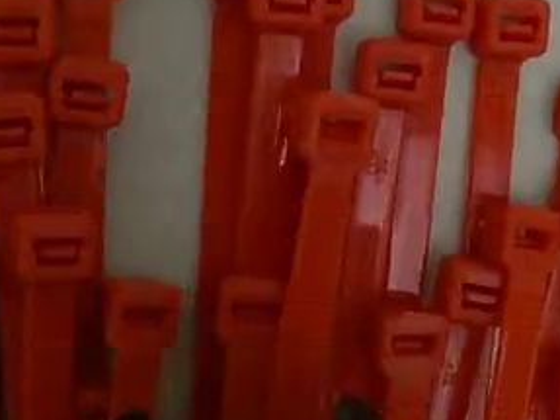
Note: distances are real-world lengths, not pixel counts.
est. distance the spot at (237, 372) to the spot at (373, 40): 2 in
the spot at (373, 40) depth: 4 in
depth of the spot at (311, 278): 4 in
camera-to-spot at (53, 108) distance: 4 in
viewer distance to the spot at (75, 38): 4 in
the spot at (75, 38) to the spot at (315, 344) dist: 2 in
